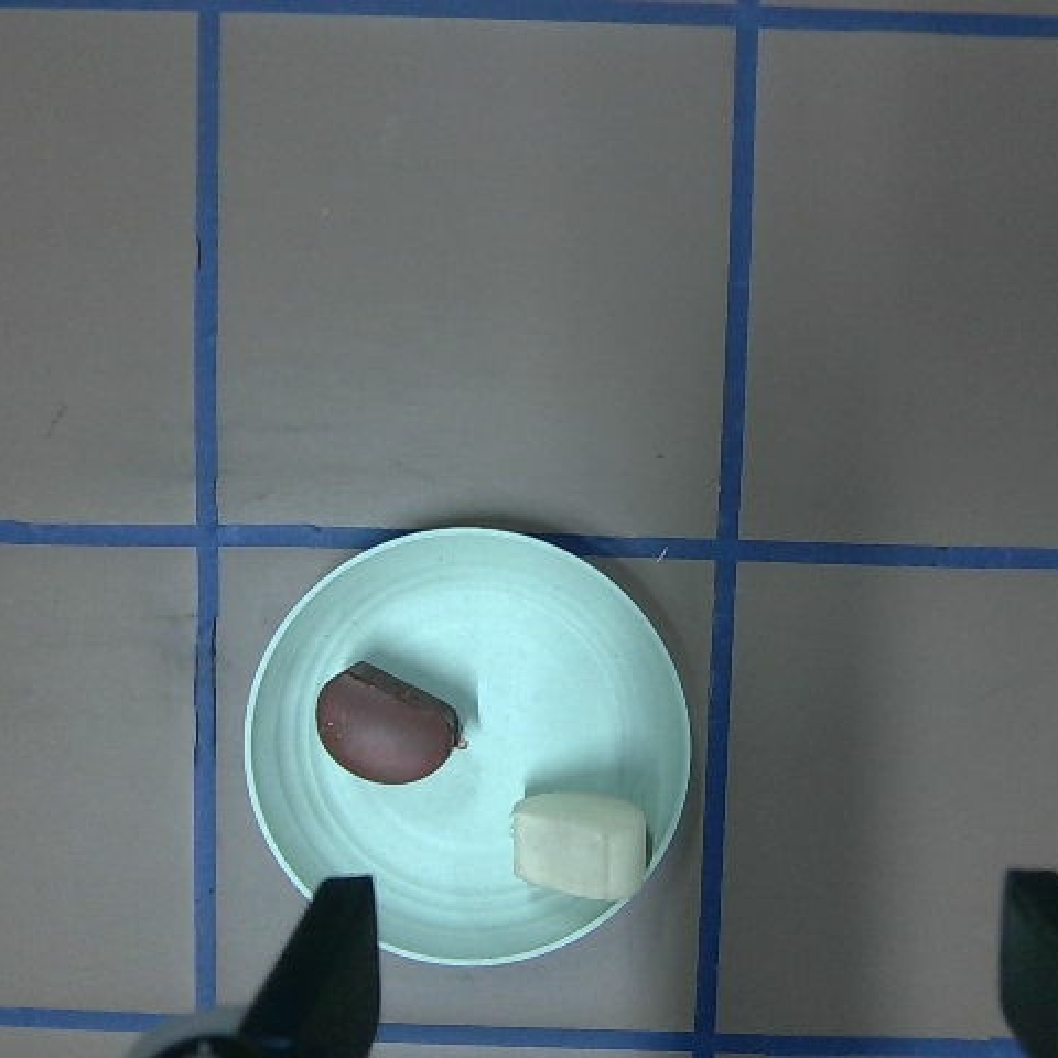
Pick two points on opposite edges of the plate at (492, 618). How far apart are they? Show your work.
Actual span: about 20.0 cm
Edges: (245, 747), (688, 747)
Span in the image = 688 - 245 = 443 px
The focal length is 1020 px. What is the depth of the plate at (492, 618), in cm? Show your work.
Depth = focal length * actual span / span in the image = 1020 * 20.0 / 443 = 46.0 cm
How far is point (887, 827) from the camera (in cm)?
48.6
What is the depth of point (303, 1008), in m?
0.113
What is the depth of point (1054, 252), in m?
0.467
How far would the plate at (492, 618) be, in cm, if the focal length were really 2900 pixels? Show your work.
Depth = focal length * actual span / span in the image = 2900 * 20.0 / 443 = 130.9 cm
